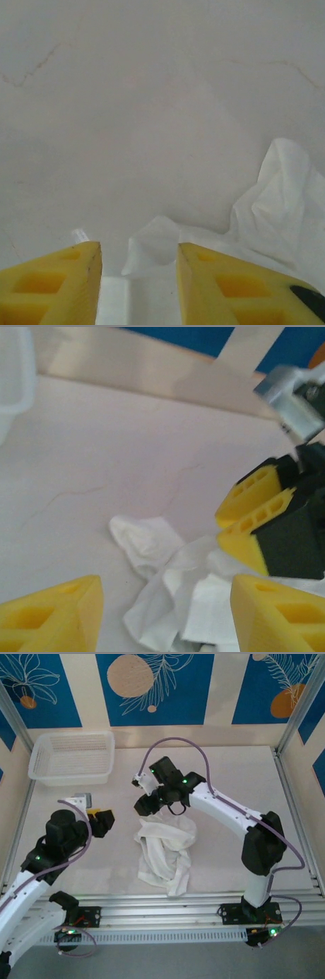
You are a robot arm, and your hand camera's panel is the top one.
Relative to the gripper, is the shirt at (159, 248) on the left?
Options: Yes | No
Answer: No
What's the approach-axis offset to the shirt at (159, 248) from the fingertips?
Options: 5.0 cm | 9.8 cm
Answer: 9.8 cm
